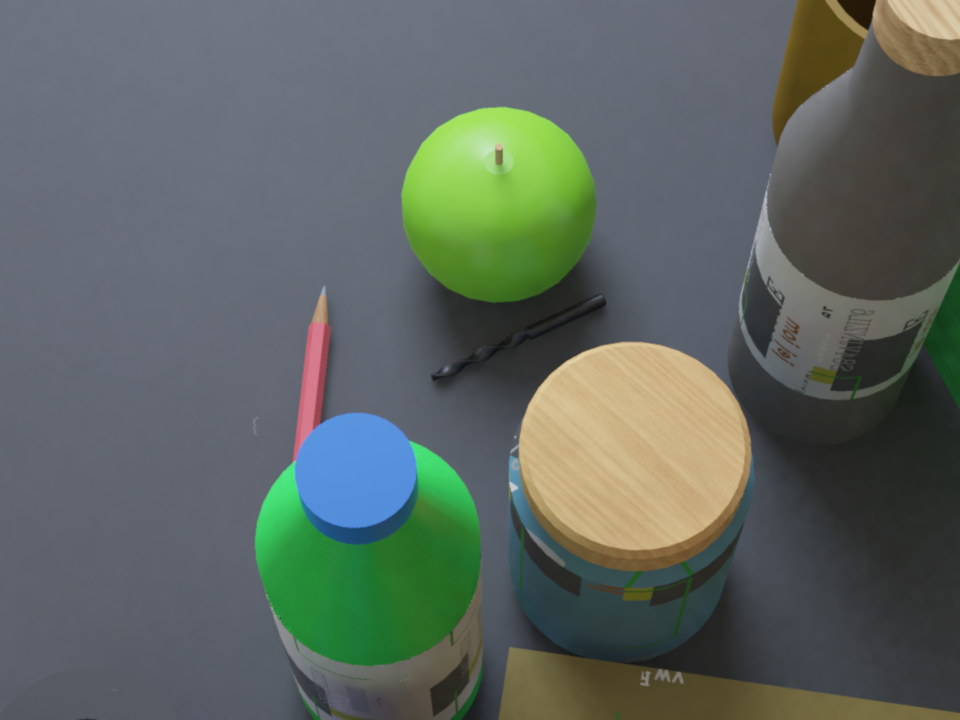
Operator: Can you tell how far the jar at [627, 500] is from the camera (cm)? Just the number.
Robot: 59.9
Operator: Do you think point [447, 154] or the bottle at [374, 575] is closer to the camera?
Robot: bottle at [374, 575]
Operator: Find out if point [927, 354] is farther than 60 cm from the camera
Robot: yes
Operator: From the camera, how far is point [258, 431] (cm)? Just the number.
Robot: 72.2
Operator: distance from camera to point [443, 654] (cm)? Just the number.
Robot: 59.8
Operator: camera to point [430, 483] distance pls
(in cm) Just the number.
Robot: 55.9
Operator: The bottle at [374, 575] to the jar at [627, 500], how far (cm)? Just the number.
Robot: 8.7
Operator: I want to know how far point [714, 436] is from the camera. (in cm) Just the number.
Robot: 60.6
